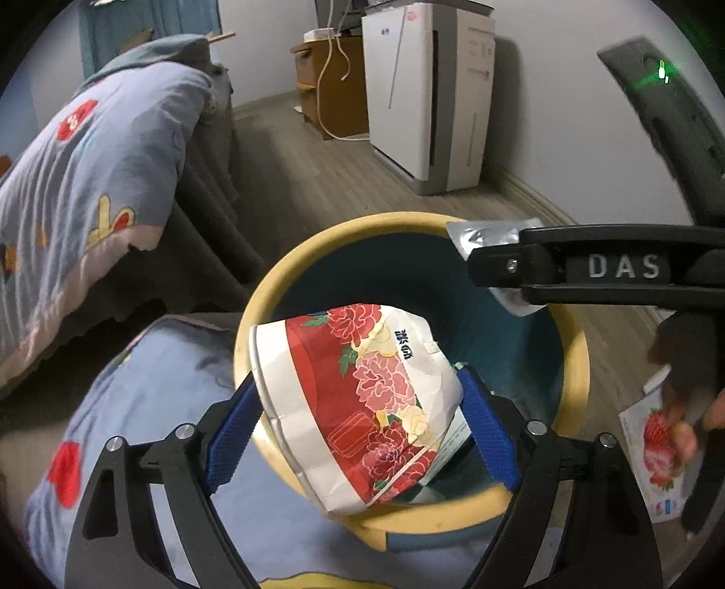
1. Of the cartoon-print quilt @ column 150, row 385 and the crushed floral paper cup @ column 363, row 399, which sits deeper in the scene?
The cartoon-print quilt
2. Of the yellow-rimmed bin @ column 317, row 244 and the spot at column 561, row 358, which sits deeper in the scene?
The yellow-rimmed bin @ column 317, row 244
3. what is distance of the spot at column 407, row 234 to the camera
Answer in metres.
Approx. 0.263 m
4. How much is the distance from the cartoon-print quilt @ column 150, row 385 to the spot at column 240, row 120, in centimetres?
Approx. 233.8 cm
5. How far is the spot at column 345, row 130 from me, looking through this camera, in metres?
Approx. 1.118 m
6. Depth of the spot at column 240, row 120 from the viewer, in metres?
Approx. 1.763 m
